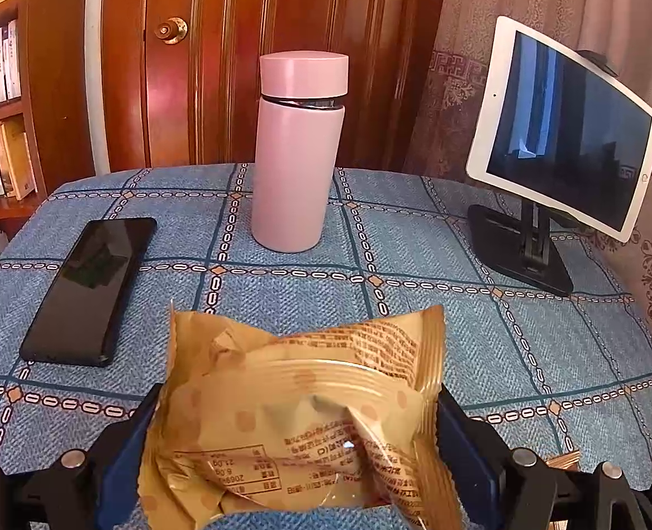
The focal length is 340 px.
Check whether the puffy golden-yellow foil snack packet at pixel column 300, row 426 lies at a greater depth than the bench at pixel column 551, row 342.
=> No
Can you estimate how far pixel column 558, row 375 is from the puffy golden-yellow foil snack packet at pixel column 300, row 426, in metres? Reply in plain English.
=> The straight-line distance between the puffy golden-yellow foil snack packet at pixel column 300, row 426 and pixel column 558, row 375 is 0.255 metres.
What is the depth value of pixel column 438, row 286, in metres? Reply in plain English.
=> From the viewpoint of this photo, pixel column 438, row 286 is 0.287 metres away.
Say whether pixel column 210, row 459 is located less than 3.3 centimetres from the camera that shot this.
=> No
